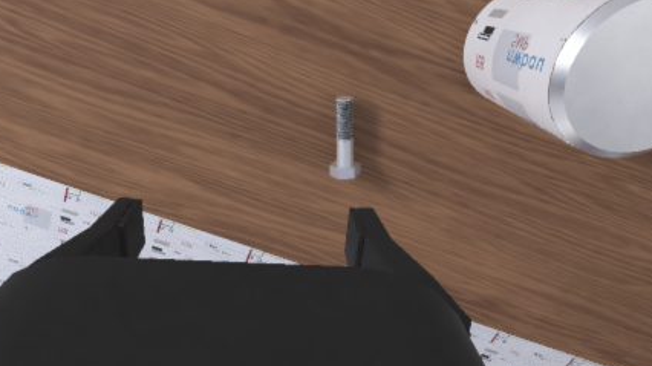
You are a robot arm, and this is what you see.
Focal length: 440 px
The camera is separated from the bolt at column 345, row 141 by 0.303 m.
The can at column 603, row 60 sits 0.197 m from the camera.
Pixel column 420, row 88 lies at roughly 0.308 m from the camera.
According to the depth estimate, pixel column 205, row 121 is 0.304 m from the camera.
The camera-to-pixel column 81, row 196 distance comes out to 1.137 m.
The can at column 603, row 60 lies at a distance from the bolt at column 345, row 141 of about 0.148 m.
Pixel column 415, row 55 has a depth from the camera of 0.298 m.
